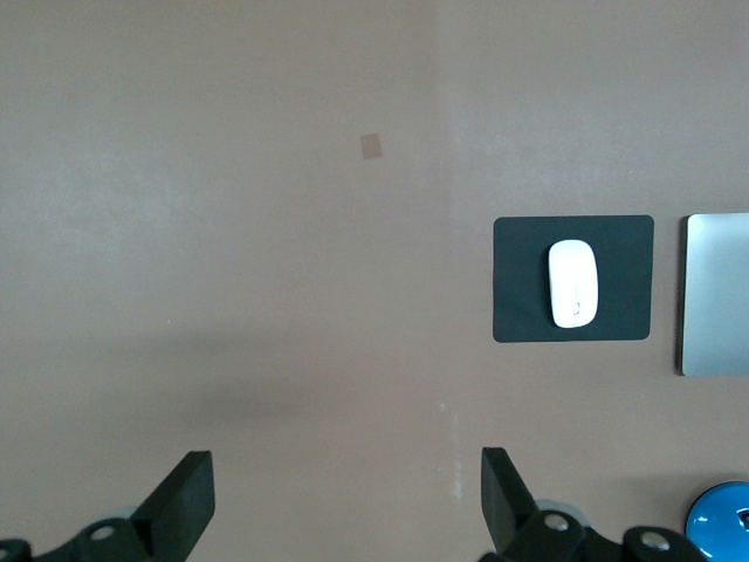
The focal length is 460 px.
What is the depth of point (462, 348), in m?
0.594
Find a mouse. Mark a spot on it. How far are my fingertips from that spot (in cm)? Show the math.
Where the fingertips would meet: pixel (349, 457), depth ≈ 16.4 cm
Mouse: pixel (574, 283), depth ≈ 56.0 cm
Ahead = object depth − fingertip depth = 56.0 − 16.4 = 39.6 cm
Right of the fingertips ≈ 25.3 cm
Down from the fingertips ≈ -6.5 cm
Total distance = √(ahead² + right² + down²) = √(39.6² + 25.3² + (-6.5)²) = 47.4 cm
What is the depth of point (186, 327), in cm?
59.2
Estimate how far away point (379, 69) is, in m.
0.558
